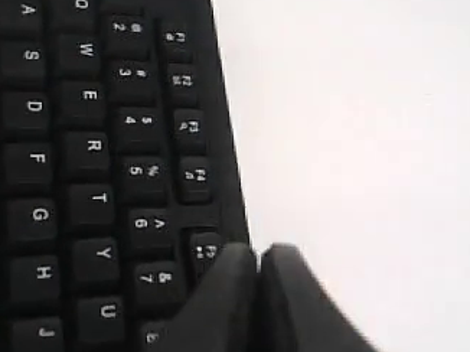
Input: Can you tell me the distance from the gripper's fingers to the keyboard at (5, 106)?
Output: about 14.1cm
